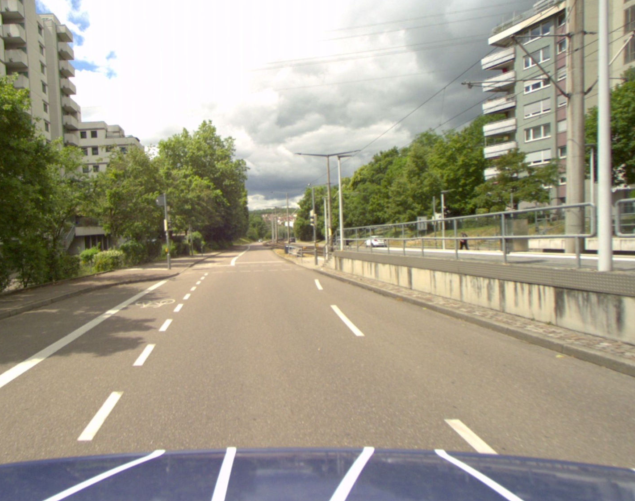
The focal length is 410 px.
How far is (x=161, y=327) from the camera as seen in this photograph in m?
7.60

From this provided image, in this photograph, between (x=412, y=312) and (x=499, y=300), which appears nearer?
(x=499, y=300)

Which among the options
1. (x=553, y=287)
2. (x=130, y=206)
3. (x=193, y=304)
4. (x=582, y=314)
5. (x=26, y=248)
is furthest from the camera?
(x=130, y=206)

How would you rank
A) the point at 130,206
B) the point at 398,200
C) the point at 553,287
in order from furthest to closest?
the point at 398,200 → the point at 130,206 → the point at 553,287

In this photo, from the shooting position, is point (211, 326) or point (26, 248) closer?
point (211, 326)

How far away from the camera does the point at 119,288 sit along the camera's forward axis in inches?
554

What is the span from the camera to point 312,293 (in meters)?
12.0

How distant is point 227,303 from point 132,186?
63.2ft

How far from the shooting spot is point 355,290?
1271cm

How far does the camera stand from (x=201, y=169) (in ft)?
184

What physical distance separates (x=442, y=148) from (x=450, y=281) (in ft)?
212

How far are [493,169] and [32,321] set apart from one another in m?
56.5

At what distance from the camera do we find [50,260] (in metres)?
14.4

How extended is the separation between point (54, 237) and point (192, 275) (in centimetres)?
650

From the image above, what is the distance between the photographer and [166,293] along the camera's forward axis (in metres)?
12.5

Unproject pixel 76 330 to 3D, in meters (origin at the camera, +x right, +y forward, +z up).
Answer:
(-4.82, 7.32, -1.60)

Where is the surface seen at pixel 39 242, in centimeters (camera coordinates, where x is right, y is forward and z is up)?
(-1059, 1362, 30)

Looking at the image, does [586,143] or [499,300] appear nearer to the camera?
[499,300]

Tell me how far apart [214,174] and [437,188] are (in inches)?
1165

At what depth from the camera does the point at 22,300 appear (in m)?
10.3

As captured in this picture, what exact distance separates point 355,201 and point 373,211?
9.09m

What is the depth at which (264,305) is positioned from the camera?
993 cm

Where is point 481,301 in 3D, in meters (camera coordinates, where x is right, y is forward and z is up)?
(2.90, 8.42, -0.95)
